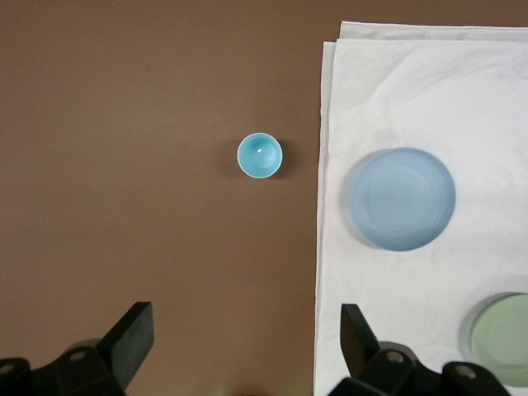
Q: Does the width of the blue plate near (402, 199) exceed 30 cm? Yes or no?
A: No
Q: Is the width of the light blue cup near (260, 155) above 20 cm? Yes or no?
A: No
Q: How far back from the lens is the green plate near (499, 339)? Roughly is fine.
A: 64 cm
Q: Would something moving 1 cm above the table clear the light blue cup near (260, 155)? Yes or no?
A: No
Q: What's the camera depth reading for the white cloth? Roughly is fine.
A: 58 cm
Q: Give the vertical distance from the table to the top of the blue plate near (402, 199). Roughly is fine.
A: 2 cm
